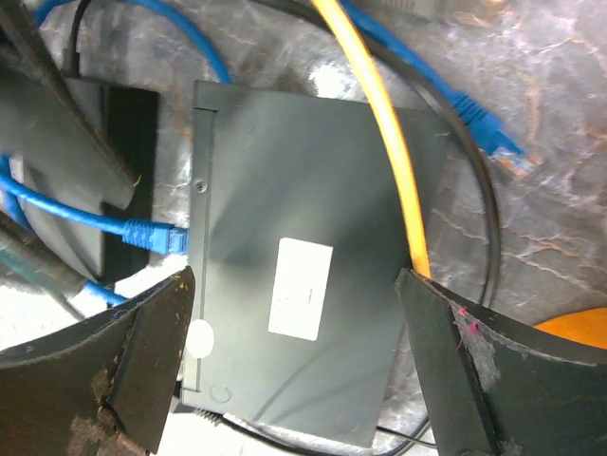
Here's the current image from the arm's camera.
* **the spot at 450,86 depth:** 15.2 centimetres
* **the spot at 459,276 camera range:** 17.0 centimetres
* **direct distance the spot at 140,24–the spot at 459,276:** 20.4 centimetres
* **the spot at 140,24 depth (from camera):** 19.2 centimetres
* **distance camera to the spot at 290,286:** 16.9 centimetres
